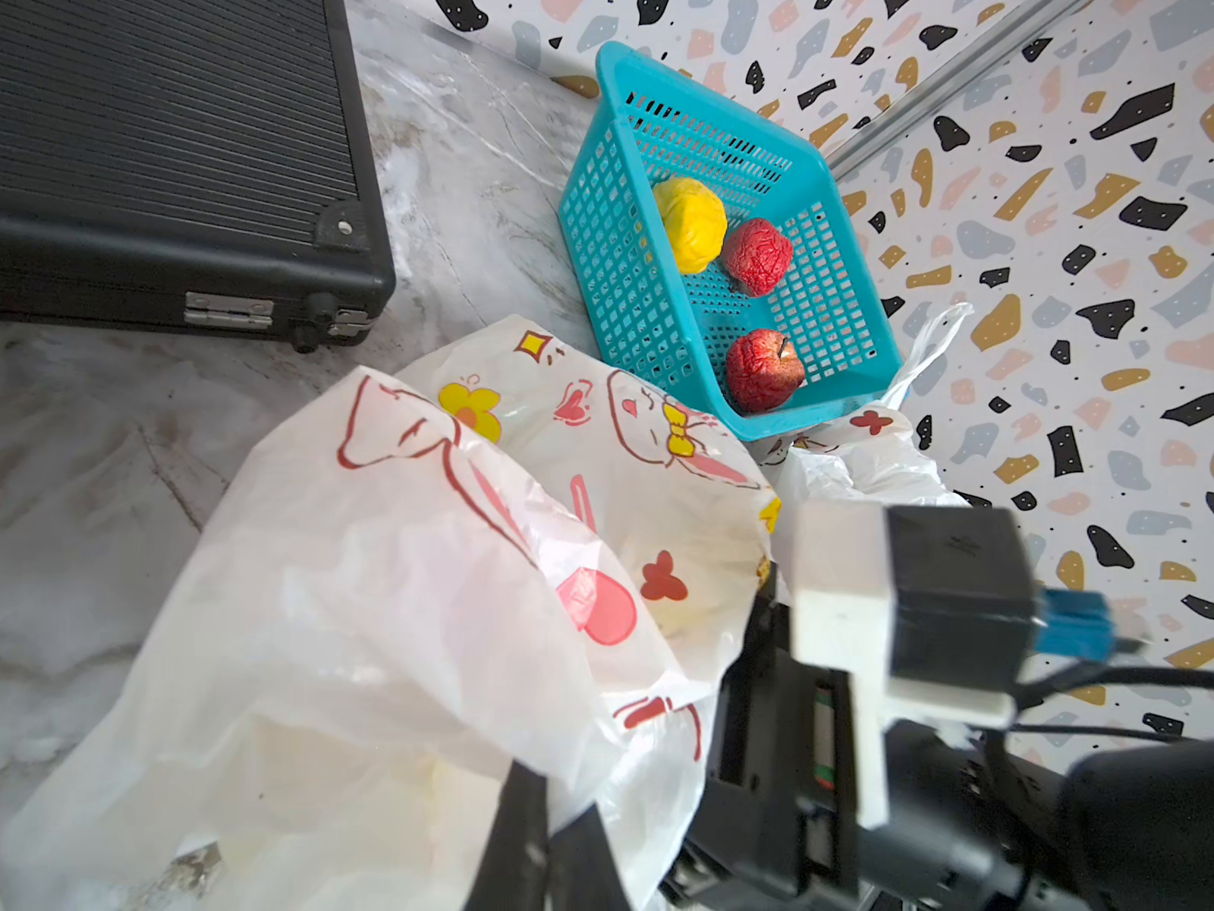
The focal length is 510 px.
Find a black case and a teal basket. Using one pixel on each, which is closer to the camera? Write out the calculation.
Black case: pixel (98, 162), depth: about 18.0 cm
Teal basket: pixel (669, 320), depth: about 32.0 cm
Depths: 18.0 < 32.0
Closer: black case
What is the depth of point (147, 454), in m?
0.216
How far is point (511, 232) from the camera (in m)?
0.377
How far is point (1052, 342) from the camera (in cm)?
57.7
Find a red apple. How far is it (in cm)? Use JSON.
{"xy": [765, 368], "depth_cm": 45.1}
